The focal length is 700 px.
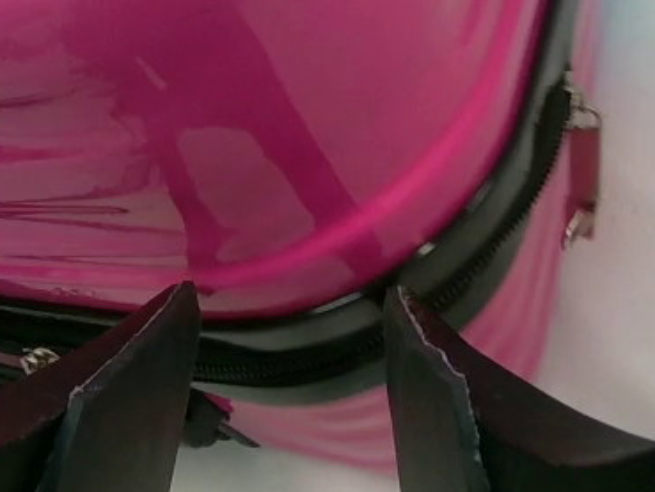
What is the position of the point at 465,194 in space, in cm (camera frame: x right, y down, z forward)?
(3.4, -1.3, 17.2)

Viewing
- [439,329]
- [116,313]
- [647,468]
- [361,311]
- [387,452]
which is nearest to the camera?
[647,468]

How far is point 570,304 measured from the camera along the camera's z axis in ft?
0.91

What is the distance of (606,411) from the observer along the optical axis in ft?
0.82

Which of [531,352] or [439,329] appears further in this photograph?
[531,352]

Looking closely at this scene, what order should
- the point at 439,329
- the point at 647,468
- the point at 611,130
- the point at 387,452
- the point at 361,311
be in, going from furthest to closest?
the point at 611,130 > the point at 387,452 > the point at 361,311 > the point at 439,329 > the point at 647,468

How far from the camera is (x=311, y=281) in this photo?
0.17m

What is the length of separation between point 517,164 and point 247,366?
0.284ft

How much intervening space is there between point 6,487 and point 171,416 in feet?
0.22

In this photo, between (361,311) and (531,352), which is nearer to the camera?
(361,311)

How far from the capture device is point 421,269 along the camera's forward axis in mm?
169

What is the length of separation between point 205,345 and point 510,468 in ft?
0.41

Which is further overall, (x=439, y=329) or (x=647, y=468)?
(x=439, y=329)

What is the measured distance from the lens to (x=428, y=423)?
100mm

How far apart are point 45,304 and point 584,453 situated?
174 millimetres

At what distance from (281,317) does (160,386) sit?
0.06 metres

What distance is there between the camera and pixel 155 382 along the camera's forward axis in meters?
0.11

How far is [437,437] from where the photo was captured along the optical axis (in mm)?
93

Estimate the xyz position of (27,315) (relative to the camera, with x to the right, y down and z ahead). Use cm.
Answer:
(-9.1, 2.1, 20.9)

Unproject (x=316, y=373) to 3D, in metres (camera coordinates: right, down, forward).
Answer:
(-0.003, 0.032, 0.176)

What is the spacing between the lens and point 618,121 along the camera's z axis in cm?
31.5

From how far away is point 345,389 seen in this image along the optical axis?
0.587ft
